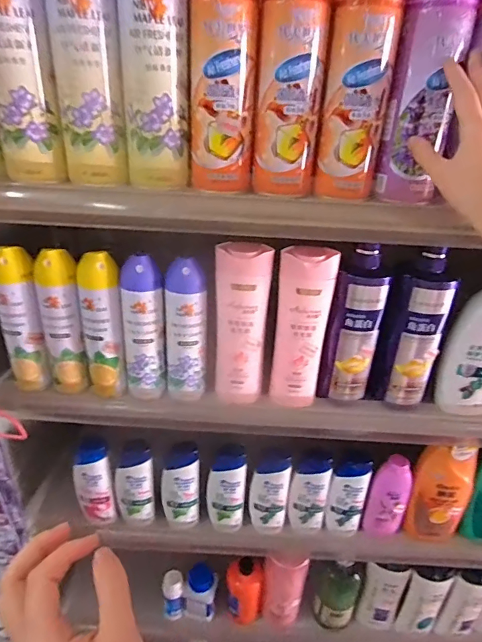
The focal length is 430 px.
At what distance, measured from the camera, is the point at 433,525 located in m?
0.693

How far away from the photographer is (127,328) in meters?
0.540

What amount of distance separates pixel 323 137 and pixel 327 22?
9.7 centimetres

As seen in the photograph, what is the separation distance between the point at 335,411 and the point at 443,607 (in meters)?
0.560

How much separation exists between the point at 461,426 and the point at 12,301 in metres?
0.622

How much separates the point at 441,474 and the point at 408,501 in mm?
69

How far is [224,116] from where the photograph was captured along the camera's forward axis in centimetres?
41.5

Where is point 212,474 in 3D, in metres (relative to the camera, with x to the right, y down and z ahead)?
(-0.045, 0.243, 0.681)

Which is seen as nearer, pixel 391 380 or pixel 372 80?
pixel 372 80

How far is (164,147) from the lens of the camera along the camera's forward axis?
42.9 cm

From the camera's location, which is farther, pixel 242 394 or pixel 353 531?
pixel 353 531

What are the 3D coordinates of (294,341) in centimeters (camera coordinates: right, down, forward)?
(6.7, 2.6, 53.3)

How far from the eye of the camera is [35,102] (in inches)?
16.47

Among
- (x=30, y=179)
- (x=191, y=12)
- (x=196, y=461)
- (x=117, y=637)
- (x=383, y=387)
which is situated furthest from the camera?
(x=196, y=461)

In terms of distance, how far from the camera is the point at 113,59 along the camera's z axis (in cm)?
40.7

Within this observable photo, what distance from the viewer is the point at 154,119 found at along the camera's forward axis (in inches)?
16.36

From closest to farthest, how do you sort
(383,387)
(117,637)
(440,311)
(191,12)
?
1. (117,637)
2. (191,12)
3. (440,311)
4. (383,387)

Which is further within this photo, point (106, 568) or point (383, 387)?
point (383, 387)

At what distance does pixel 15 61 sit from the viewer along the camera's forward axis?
396 mm

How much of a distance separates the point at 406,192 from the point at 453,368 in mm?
255

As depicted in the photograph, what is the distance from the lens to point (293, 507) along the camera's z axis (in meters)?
0.701

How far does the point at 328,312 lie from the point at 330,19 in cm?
29.9

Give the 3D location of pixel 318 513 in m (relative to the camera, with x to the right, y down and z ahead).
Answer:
(0.128, 0.318, 0.706)
